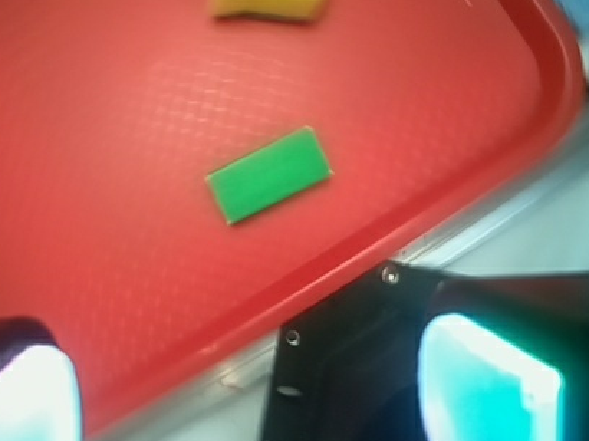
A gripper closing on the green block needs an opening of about 29mm.
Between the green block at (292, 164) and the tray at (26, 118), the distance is 155mm.
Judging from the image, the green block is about 62mm long.
